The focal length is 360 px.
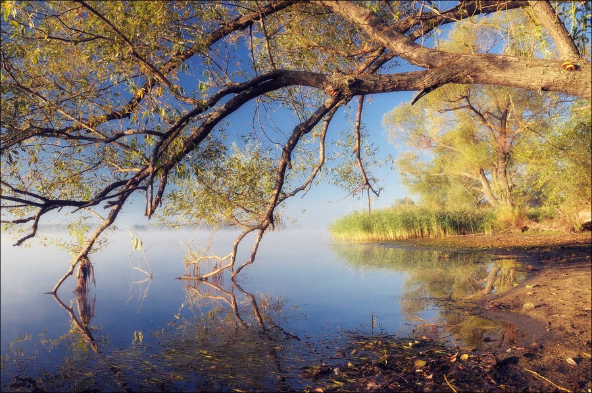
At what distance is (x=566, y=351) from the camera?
12.4 ft

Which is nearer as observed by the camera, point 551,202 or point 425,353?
point 425,353

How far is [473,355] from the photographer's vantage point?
3.79 meters

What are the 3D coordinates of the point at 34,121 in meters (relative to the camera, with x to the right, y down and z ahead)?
(-3.29, -0.94, 4.52)

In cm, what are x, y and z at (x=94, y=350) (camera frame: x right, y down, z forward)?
(-239, 183, 426)

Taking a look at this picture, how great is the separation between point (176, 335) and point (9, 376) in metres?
1.76

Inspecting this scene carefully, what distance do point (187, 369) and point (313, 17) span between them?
6.35 meters

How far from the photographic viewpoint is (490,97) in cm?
2205

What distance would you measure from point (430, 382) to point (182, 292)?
235 inches

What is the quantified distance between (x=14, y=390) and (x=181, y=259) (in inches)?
404

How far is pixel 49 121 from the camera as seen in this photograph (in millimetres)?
4645

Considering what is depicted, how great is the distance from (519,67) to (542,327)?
3.25 m

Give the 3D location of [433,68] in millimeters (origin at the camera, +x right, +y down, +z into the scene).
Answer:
(1633, -1516, 4266)

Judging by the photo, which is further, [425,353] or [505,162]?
[505,162]

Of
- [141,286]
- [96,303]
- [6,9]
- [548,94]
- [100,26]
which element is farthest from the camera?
[548,94]

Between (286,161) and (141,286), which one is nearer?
(286,161)

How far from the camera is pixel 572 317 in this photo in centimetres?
486

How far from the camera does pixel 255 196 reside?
20.8 ft

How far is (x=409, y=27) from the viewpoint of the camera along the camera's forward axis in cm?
562

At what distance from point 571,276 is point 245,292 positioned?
7.02 metres

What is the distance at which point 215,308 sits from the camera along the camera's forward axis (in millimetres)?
6355

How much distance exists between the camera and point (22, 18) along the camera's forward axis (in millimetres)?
4305

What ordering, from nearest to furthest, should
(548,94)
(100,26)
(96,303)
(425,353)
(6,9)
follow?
(6,9), (425,353), (100,26), (96,303), (548,94)
